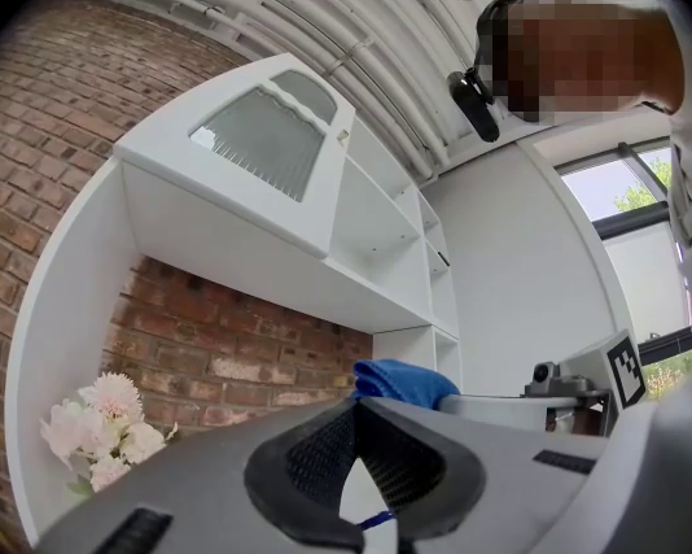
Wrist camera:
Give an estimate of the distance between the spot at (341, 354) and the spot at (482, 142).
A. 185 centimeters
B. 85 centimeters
A.
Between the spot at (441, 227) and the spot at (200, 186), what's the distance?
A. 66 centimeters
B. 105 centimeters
B.
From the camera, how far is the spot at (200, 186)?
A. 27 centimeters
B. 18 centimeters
B.
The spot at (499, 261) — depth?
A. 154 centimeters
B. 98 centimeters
B.
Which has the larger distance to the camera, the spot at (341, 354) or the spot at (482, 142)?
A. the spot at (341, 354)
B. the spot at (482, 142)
B.
